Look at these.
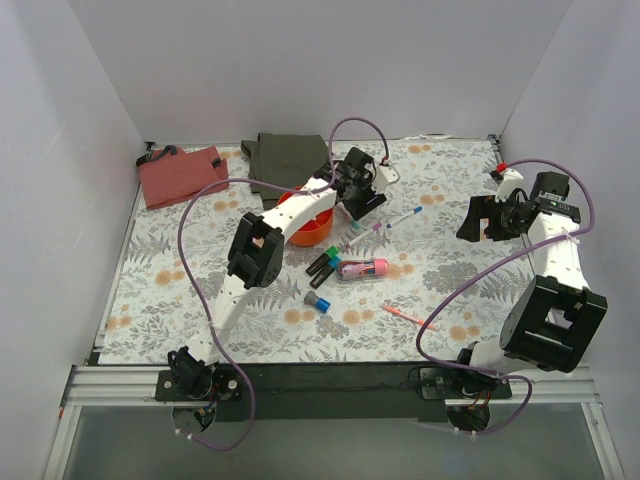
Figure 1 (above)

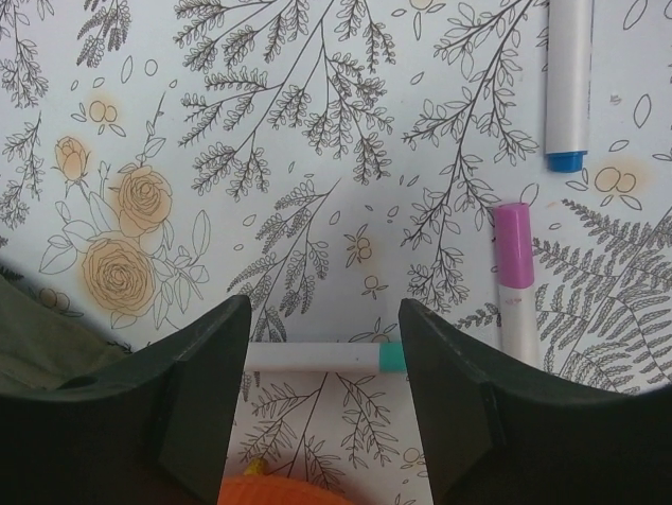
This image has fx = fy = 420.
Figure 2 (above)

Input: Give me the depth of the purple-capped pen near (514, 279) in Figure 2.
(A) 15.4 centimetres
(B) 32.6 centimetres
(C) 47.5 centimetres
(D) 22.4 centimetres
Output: A
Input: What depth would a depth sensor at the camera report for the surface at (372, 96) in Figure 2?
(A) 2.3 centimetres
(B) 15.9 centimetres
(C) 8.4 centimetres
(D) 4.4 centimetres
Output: B
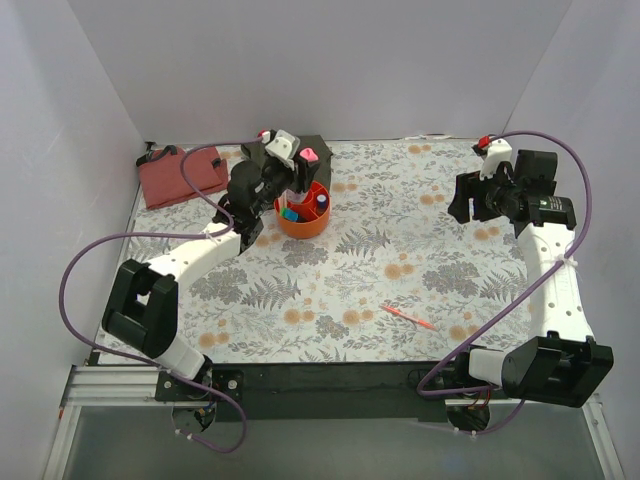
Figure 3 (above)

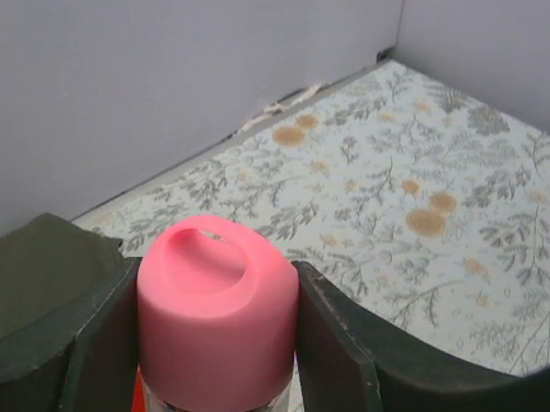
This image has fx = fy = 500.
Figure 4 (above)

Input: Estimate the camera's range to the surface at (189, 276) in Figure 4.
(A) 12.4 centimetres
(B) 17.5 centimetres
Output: A
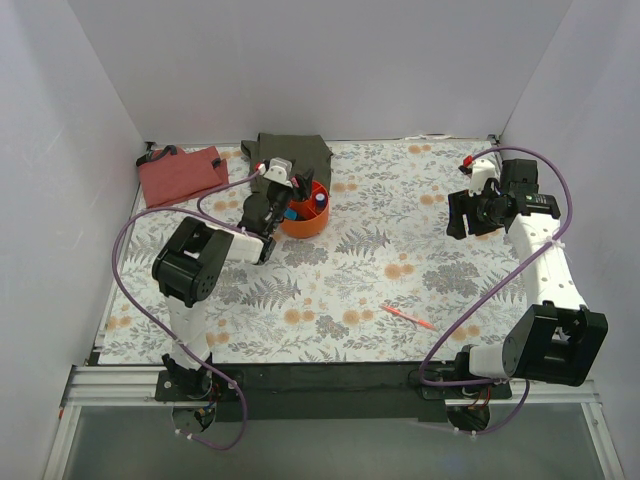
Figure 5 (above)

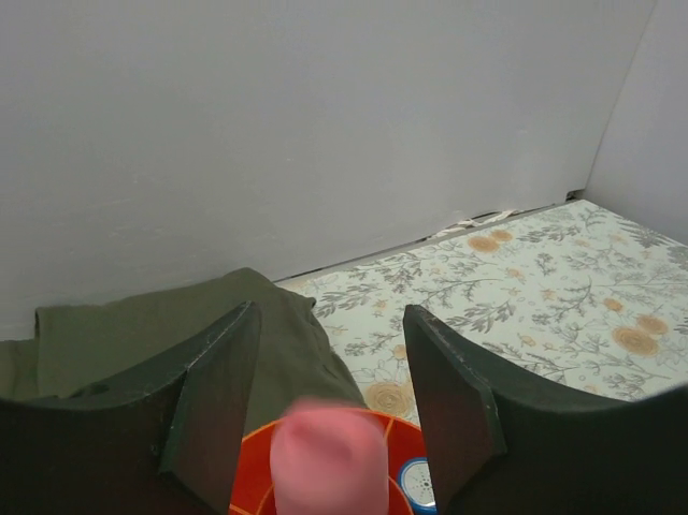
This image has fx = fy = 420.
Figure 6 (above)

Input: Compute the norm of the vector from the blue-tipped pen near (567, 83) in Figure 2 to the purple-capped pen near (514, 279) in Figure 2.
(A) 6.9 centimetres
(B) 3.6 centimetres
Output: A
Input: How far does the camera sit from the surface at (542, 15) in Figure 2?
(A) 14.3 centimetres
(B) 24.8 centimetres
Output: A
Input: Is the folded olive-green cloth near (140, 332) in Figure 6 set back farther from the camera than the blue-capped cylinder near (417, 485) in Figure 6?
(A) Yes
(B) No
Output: A
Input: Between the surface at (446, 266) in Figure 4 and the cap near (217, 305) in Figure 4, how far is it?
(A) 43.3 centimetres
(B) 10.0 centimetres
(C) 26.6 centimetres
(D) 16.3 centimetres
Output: A
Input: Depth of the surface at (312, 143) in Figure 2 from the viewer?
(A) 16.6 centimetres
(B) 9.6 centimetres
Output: A
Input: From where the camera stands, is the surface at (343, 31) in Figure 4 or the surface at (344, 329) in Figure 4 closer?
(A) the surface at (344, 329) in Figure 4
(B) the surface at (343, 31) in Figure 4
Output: A
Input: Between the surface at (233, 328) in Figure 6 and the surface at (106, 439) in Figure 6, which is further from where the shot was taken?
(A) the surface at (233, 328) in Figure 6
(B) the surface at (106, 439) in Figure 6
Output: A
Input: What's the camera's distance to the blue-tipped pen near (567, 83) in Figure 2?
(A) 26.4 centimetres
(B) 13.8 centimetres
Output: B
